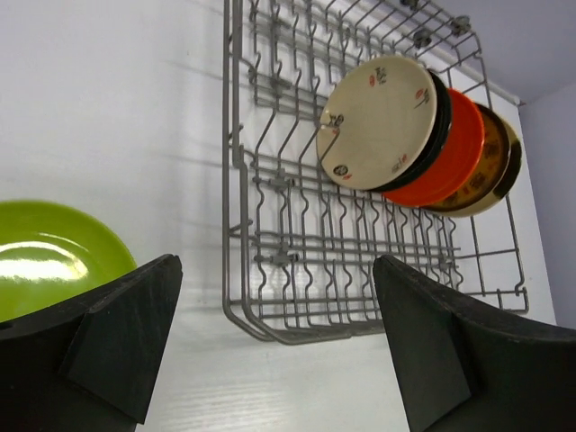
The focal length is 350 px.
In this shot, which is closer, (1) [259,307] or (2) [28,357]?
(2) [28,357]

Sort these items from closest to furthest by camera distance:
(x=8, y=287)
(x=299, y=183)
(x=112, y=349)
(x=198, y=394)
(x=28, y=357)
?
(x=28, y=357) < (x=112, y=349) < (x=8, y=287) < (x=198, y=394) < (x=299, y=183)

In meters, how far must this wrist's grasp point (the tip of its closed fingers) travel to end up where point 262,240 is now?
0.213

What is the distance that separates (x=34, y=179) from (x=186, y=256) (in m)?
0.131

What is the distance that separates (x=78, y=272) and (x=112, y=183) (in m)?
0.078

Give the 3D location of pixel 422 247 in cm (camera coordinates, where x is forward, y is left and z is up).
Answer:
(50.3, -18.9, -3.9)

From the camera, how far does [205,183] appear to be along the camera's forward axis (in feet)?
1.124

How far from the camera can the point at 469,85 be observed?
0.703m

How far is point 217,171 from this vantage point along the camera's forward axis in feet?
1.156

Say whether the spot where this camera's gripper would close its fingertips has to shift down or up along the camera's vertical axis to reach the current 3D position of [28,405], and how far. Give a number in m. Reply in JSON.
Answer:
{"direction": "down", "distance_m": 0.019}

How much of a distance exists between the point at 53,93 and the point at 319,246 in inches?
11.30

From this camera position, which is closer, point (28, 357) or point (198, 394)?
point (28, 357)

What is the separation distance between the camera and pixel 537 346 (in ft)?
0.169

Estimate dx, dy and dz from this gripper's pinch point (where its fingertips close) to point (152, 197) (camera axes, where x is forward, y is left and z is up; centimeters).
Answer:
(16.3, 11.7, 3.7)

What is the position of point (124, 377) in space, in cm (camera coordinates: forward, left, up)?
(10.0, 4.8, -4.5)

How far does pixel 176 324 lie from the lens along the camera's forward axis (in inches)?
11.85

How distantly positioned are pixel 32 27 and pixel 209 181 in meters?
0.188

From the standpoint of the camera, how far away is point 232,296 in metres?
0.331

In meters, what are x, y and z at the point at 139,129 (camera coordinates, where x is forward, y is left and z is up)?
(0.319, 0.137, 0.084)

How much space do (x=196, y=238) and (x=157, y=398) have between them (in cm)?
13.6

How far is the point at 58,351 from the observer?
73 millimetres

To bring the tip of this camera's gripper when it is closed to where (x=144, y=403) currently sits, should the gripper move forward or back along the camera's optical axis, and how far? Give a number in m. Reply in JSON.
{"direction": "back", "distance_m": 0.036}

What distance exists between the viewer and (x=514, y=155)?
16.58 inches

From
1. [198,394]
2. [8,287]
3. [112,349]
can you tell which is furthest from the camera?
[198,394]

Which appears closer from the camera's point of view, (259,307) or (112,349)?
(112,349)

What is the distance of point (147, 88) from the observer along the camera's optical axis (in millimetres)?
330

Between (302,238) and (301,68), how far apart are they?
0.723 feet
